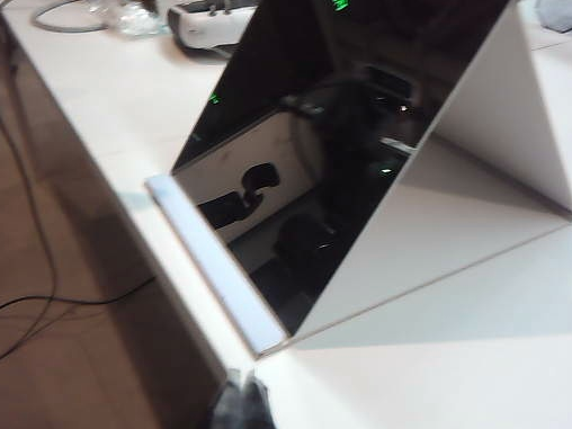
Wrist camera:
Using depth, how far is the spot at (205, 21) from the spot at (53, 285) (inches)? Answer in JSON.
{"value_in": 42}
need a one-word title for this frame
Reflection
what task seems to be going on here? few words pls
Unclear, maybe approaching the propped-up glossy panel
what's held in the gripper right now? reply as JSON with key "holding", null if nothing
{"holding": null}
